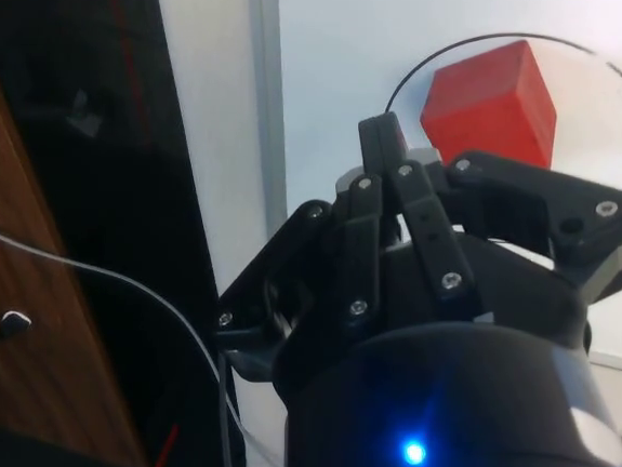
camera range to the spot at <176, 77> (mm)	433
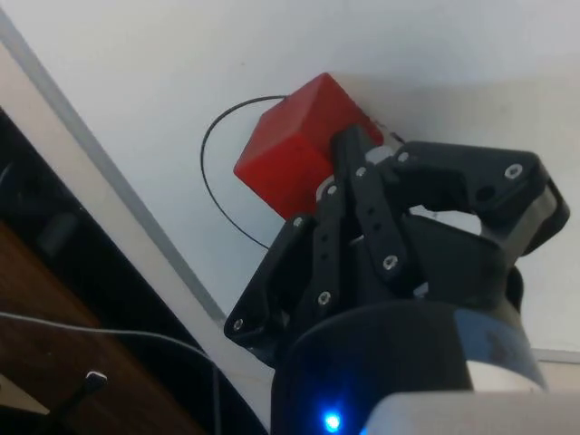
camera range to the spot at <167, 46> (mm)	292
